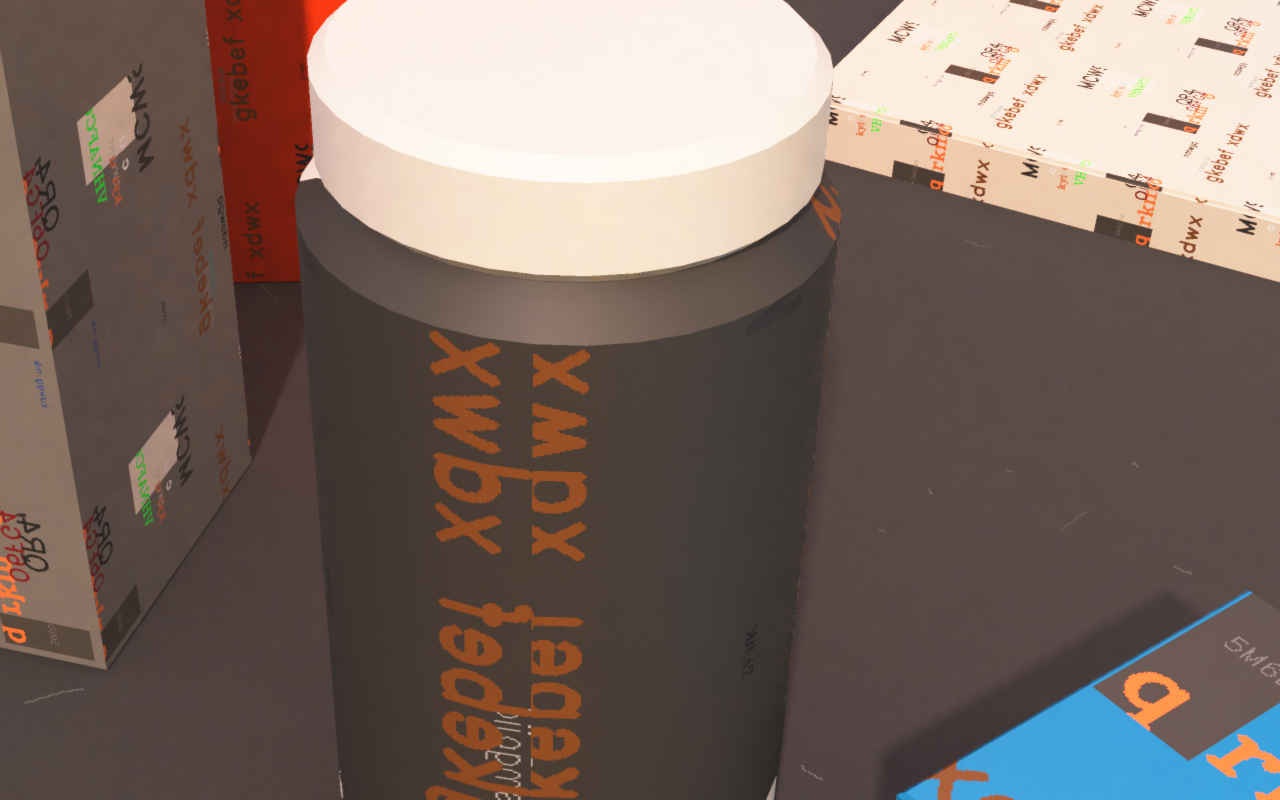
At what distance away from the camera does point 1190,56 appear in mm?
497

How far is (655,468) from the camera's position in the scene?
211 mm

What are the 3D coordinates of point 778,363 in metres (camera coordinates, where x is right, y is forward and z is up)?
(0.016, 0.214, 0.004)

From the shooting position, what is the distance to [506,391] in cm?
20.4

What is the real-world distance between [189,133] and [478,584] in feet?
0.417

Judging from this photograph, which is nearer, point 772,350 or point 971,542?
point 772,350

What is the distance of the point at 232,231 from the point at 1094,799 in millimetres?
243

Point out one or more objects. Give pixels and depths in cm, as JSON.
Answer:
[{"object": "jar", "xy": [564, 388], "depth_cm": 20.3}]

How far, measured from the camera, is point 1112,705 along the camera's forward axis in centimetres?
24.8

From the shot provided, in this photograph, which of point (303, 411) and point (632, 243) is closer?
point (632, 243)

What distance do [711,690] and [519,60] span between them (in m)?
0.082

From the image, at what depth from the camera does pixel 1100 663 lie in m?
0.330

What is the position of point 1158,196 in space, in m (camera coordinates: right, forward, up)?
(0.120, 0.439, 0.047)

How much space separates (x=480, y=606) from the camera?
22.2cm

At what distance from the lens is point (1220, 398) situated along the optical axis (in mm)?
397

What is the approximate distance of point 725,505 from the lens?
22.0 centimetres

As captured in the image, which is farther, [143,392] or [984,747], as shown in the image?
[143,392]

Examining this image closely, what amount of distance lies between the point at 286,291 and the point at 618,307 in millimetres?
230
